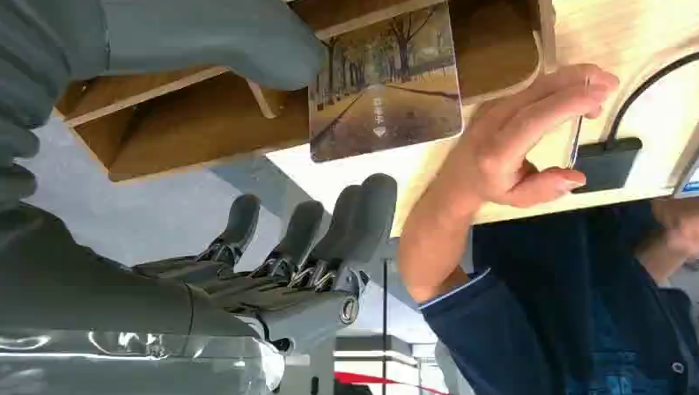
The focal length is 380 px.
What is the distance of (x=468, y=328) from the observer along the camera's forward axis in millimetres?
445

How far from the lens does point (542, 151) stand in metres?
0.36

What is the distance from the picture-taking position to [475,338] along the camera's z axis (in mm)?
443

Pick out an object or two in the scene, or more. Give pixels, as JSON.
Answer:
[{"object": "sepia tree-lined avenue", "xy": [385, 83]}]

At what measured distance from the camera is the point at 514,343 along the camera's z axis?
43.6 centimetres
